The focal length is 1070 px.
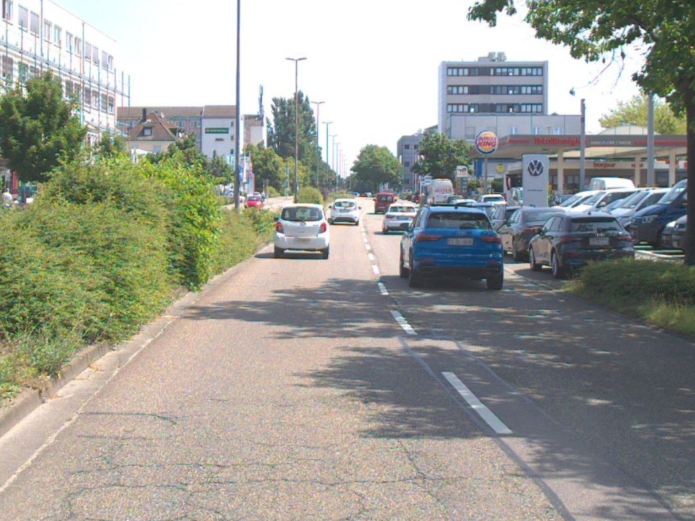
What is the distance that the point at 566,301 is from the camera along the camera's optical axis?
1964cm

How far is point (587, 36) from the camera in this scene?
82.6 feet

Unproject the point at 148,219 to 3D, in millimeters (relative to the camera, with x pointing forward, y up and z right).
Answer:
(14316, 518, -2689)

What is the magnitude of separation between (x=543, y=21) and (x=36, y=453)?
19.0 m

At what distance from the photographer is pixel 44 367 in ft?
28.7

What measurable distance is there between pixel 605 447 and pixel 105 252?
6.24m

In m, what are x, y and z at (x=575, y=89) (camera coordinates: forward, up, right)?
(25.23, 3.82, 5.32)

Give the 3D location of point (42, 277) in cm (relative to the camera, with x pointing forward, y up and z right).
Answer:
(968, -15, -279)

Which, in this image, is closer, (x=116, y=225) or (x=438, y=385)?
(x=438, y=385)

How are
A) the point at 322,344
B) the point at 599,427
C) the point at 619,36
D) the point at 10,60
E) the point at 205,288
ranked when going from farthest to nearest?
the point at 10,60 → the point at 619,36 → the point at 205,288 → the point at 322,344 → the point at 599,427

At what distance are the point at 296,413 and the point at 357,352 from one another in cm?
362

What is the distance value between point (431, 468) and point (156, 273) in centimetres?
782

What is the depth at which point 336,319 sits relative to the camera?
15446 millimetres

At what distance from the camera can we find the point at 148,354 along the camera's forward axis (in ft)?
36.7

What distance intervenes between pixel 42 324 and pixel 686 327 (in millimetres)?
9289

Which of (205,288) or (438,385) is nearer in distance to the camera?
(438,385)

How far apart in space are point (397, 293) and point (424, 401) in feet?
36.1

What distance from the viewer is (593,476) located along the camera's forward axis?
6.61m

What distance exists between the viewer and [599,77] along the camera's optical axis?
24.8 m

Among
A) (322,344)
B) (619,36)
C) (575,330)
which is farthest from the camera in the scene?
(619,36)

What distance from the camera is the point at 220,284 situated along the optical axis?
21.3 meters

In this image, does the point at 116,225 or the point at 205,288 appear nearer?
the point at 116,225

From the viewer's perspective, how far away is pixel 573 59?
25.5 m
